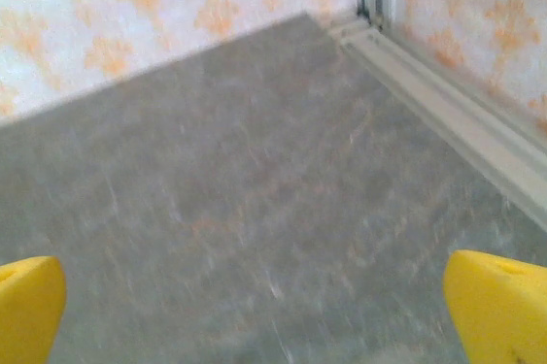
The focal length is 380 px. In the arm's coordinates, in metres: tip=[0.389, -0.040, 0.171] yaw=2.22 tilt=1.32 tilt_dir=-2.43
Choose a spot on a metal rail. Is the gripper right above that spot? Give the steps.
Metal rail: at (461, 116)
Where the gripper would land: below the picture
Offset right in the picture ~ 0.155 m
Offset up in the picture ~ 0.224 m
Picture right, in the arm's axes = (cos(yaw), sin(yaw)) = (cos(2.22), sin(2.22)) = (-0.605, 0.797)
Picture up, in the arm's axes = (-sin(yaw), cos(yaw)) = (-0.797, -0.605)
Move = offset right * picture right + offset up * picture up = 0.155 * (-0.605, 0.797) + 0.224 * (-0.797, -0.605) = (-0.272, -0.012) m
New position = tip + move = (0.389, -0.040) + (-0.272, -0.012) = (0.117, -0.052) m
Distance to move = sqrt((-0.272)**2 + (-0.012)**2) = 0.272 m
Lined up (within 0.02 m)? 0.272 >= 0.02, so no
